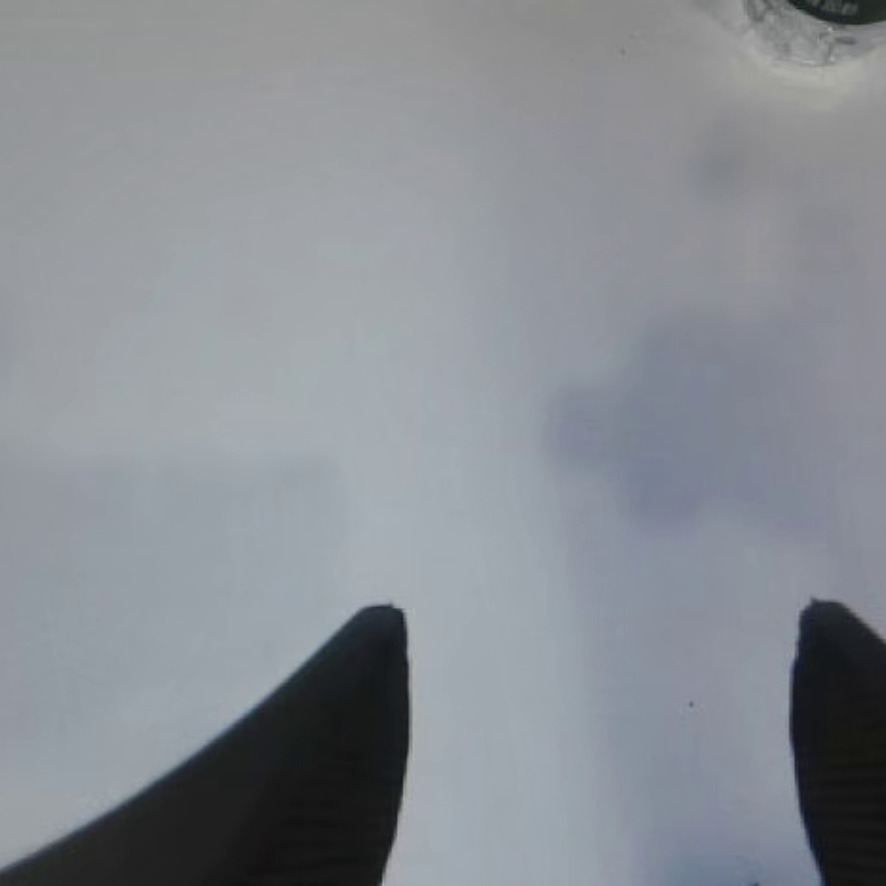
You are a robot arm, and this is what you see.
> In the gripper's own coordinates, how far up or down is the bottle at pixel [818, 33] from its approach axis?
8.2 cm up
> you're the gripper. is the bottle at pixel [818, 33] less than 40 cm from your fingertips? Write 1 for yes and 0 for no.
1
